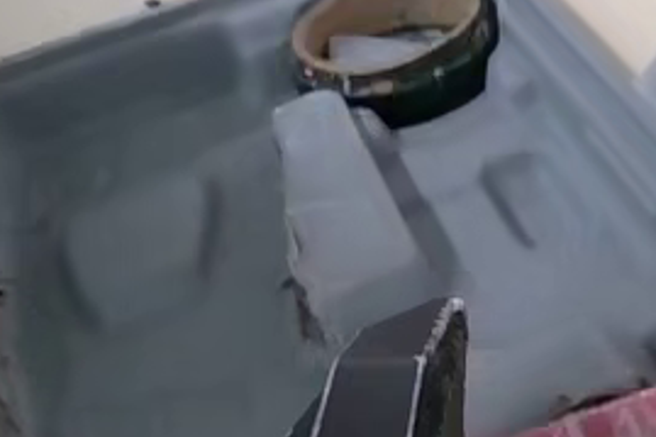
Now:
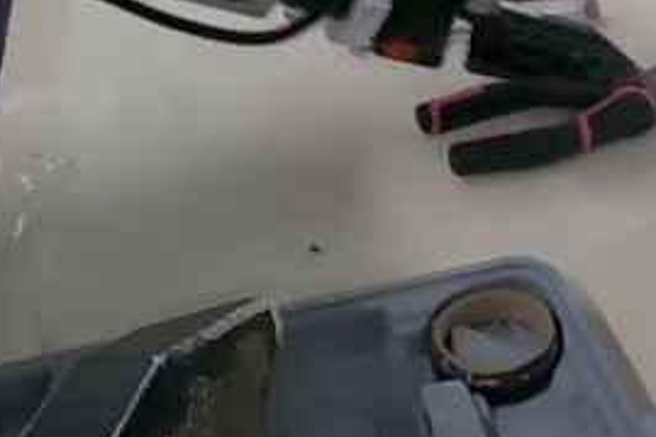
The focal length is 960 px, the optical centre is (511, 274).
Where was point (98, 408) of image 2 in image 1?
on the gripper
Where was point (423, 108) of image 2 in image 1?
out of view
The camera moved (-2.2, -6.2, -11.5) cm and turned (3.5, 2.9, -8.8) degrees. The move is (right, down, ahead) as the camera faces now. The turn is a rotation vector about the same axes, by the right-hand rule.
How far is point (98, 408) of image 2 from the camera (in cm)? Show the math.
Same point in image 1: it moves with the camera, so can't triangulate
Depth by eye: about 6.8 cm
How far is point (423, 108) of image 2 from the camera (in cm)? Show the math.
Same point in image 1: out of view, so can't triangulate
Depth by eye: about 42.6 cm
